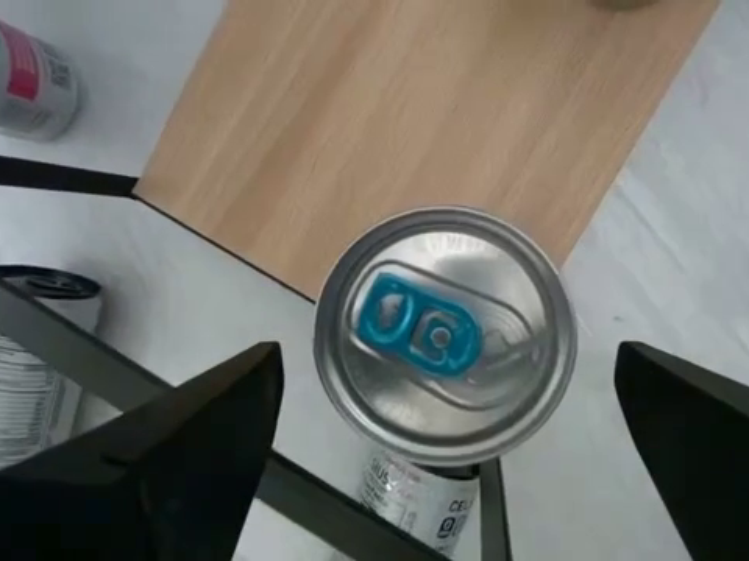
What offset, measured in the gripper's frame, separates the fingertips from the slim silver can at (443, 337)?
Answer: 0.4 cm to the left, 0.8 cm up and 0.5 cm back
